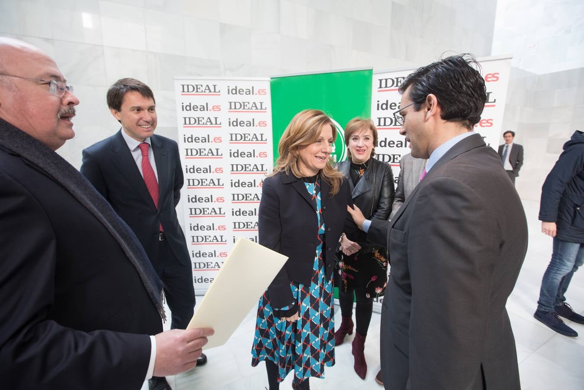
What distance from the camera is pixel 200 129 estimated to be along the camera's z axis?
2.86 meters

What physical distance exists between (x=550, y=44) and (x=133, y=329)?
13227 mm

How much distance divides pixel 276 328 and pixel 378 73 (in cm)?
235

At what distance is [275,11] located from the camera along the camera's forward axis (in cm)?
401

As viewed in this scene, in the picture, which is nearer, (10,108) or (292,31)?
(10,108)

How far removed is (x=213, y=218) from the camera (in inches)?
120

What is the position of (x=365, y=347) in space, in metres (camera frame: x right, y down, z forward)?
(0.67, 1.38, 2.38)

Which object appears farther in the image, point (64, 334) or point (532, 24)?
point (532, 24)

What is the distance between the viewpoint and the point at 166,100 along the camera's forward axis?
3588mm

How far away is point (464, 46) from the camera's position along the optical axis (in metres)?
6.47

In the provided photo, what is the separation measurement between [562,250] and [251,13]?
4.71 m

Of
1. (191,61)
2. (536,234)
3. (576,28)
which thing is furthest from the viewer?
(576,28)

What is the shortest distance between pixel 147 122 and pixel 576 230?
3776 millimetres

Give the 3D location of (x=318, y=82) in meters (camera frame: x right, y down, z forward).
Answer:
(0.27, -1.16, 2.71)

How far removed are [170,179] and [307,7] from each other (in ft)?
12.7

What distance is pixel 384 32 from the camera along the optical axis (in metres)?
5.12

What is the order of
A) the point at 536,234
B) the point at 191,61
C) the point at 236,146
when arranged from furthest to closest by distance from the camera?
the point at 536,234 → the point at 191,61 → the point at 236,146

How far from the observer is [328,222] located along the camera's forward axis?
1.57 meters

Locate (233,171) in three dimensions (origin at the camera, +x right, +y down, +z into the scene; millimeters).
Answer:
(-663, -264, 2979)

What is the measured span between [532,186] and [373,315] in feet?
30.0

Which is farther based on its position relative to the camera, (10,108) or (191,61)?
(191,61)

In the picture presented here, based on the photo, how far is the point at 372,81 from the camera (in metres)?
2.54

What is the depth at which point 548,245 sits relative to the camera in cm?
457
